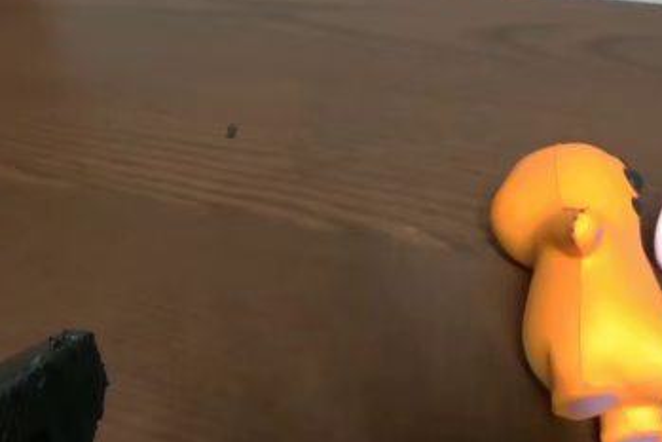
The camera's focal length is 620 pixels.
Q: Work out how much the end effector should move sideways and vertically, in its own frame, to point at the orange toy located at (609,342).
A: 0.082 metres right, then 0.090 metres down
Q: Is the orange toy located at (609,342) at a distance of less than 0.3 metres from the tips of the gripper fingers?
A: yes
